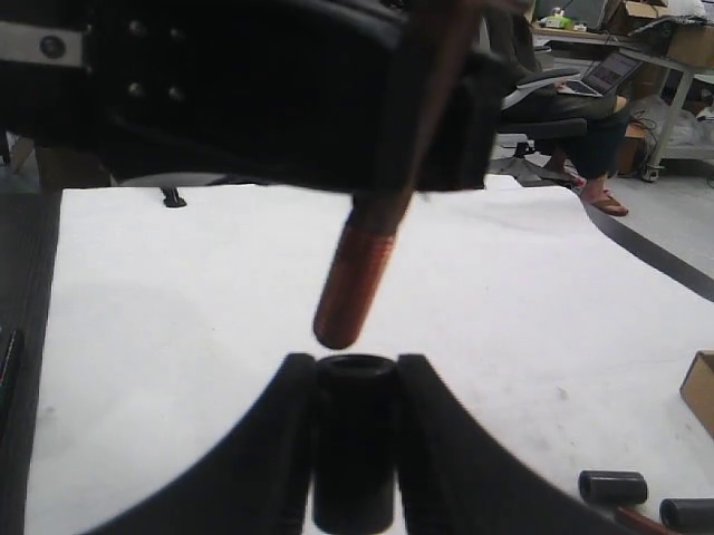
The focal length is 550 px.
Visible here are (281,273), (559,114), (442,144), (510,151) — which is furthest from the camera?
(510,151)

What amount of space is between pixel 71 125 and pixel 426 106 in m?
0.088

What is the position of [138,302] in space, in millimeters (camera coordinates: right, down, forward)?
(-179, 49, 452)

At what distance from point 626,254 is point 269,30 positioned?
0.637m

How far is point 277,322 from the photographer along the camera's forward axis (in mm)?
447

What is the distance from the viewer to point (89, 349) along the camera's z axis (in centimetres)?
39.5

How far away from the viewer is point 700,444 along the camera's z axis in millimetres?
379

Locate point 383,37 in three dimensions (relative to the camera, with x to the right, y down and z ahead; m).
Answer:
(0.004, -0.028, 0.075)

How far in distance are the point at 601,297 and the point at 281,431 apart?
1.721ft

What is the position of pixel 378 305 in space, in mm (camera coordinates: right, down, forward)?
(20, 56, 485)

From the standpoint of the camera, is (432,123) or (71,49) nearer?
(432,123)

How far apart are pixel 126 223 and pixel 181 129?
500mm

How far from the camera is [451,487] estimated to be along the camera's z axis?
70mm

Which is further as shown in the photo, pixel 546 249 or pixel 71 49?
pixel 546 249

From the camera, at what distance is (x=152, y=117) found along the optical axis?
0.379ft

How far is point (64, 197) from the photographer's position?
605 millimetres

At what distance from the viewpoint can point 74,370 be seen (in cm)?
37.6

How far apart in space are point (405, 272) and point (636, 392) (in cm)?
22.2

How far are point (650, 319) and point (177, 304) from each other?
1.411 ft

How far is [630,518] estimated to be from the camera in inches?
12.36

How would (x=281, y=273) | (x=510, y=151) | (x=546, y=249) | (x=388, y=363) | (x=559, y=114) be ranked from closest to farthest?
(x=388, y=363), (x=281, y=273), (x=546, y=249), (x=559, y=114), (x=510, y=151)

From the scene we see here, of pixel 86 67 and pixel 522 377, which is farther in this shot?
pixel 522 377

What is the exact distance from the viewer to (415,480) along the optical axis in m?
0.093
